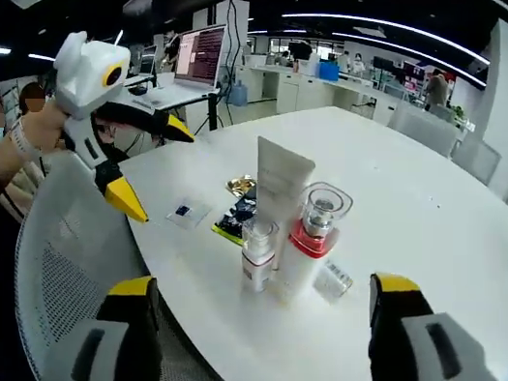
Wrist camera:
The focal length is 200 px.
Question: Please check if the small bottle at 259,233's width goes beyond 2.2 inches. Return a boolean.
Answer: false

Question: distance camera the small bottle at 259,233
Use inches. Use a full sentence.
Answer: Looking through the camera, the small bottle at 259,233 is about 7 inches away.

